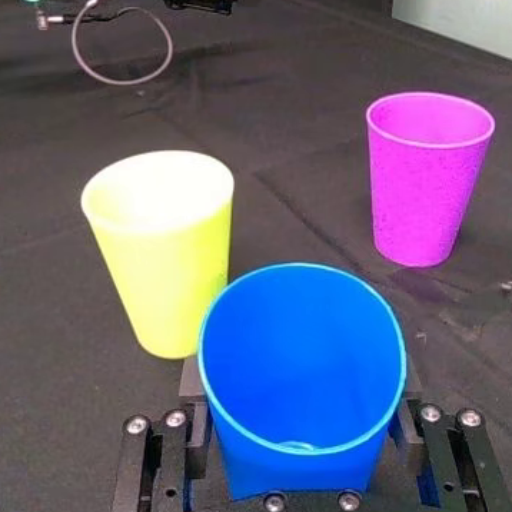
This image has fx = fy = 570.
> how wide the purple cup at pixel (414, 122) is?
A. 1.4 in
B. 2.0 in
B.
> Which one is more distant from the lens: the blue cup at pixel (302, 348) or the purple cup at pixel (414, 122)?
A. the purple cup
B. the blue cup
A.
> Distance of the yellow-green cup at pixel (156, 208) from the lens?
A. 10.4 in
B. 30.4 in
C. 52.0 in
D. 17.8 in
A.
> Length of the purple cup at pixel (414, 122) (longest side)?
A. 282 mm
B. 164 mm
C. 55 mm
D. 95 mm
D.
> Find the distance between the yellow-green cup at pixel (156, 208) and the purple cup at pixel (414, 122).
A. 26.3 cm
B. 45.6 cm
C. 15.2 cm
C.
